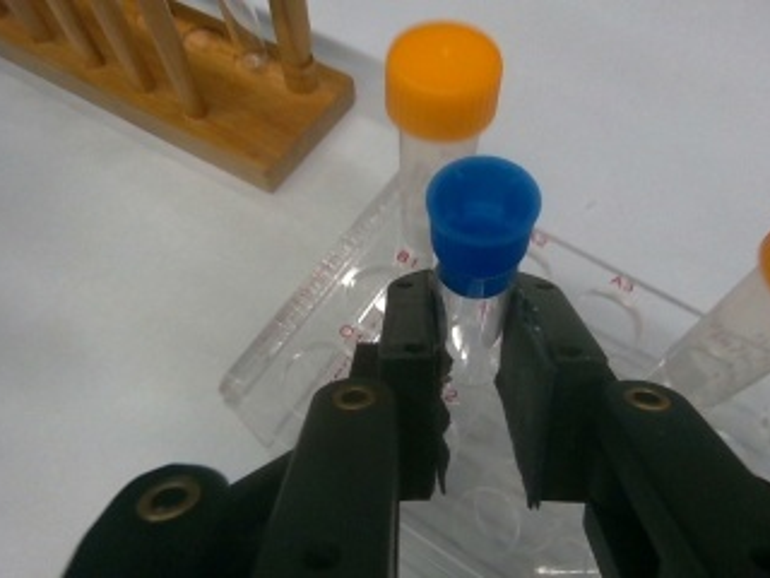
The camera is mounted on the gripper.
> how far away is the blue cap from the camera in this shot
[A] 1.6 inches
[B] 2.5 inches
B
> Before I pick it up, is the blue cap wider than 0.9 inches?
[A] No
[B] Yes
A
